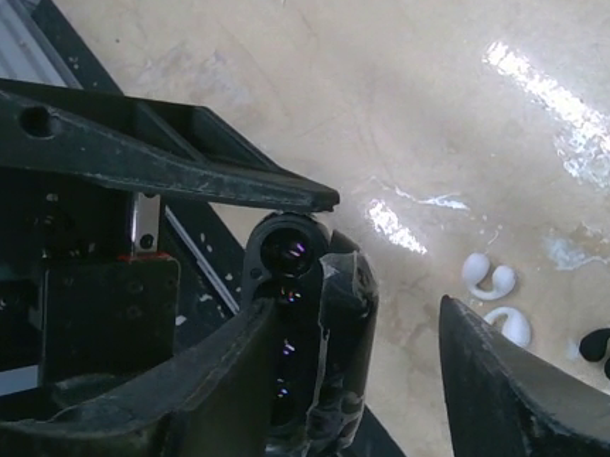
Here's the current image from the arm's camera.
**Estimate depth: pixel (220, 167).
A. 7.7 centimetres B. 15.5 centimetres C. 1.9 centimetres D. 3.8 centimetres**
B.

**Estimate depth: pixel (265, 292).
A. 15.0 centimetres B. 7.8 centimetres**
A.

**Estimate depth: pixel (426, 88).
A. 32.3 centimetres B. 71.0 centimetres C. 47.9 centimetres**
A.

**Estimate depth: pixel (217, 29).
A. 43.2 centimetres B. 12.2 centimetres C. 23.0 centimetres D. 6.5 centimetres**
A.

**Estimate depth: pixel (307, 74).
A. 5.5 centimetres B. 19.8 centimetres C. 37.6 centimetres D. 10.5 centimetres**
C.

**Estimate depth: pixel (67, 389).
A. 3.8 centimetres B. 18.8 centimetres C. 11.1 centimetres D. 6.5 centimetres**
B.

